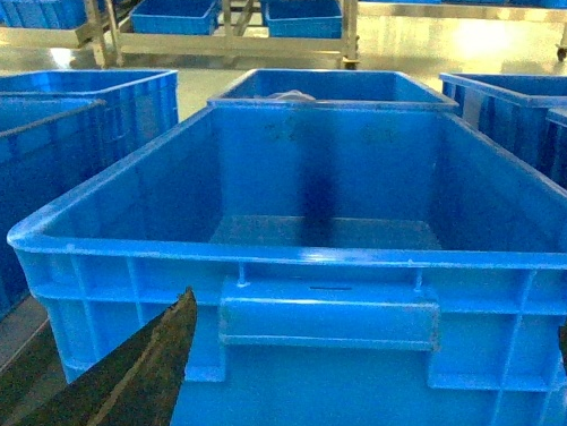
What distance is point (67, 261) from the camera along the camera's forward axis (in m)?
0.23

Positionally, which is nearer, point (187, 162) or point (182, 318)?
point (182, 318)

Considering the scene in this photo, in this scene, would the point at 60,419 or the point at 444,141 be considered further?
the point at 444,141

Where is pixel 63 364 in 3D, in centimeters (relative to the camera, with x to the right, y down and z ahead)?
(-12.0, 8.3, 26.0)

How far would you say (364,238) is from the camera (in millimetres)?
591

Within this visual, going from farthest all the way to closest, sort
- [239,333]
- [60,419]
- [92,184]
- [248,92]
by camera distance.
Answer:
[248,92] > [92,184] > [239,333] > [60,419]

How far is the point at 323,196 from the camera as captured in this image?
0.63 m

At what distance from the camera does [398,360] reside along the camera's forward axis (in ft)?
0.75

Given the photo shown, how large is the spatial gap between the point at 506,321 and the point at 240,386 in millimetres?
142

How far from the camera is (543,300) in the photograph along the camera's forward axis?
210 millimetres

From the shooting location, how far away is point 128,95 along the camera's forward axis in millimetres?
807

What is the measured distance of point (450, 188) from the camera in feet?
1.72

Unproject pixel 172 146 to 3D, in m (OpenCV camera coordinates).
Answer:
(-0.102, -0.062, 0.434)

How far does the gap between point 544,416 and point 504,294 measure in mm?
83

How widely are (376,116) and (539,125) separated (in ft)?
0.79

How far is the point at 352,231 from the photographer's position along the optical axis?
60.7cm

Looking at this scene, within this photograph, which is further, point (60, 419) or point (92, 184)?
point (92, 184)

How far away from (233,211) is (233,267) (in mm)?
432

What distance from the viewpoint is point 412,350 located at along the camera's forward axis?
225mm

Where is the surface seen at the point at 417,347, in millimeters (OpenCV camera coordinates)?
(62, 63, 207)

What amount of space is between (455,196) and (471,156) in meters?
0.06

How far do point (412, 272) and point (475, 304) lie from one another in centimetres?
3.6

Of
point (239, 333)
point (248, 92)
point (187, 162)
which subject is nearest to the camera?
point (239, 333)
